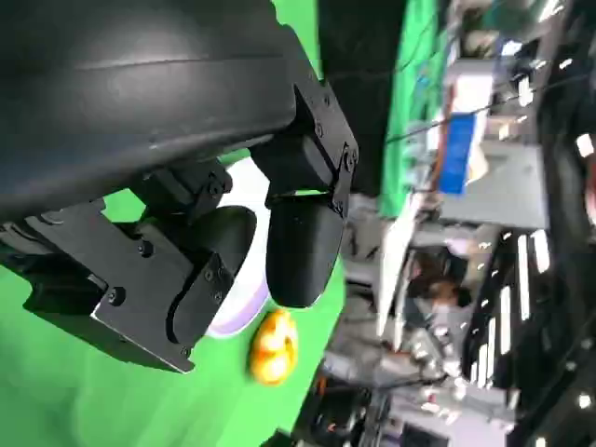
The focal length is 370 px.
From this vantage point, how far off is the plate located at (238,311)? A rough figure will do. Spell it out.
Forty-four centimetres
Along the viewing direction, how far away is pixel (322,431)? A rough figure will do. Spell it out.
Two hundred fifty-three centimetres
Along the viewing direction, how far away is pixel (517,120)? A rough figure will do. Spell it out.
Five hundred seventy-three centimetres
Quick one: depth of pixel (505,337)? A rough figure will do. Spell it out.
Five hundred ten centimetres
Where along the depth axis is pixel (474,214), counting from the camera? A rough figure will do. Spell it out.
One hundred thirty-five centimetres
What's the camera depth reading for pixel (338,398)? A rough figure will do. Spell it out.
Two hundred sixty-four centimetres
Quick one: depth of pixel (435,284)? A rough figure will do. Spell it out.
Two hundred eighty-four centimetres
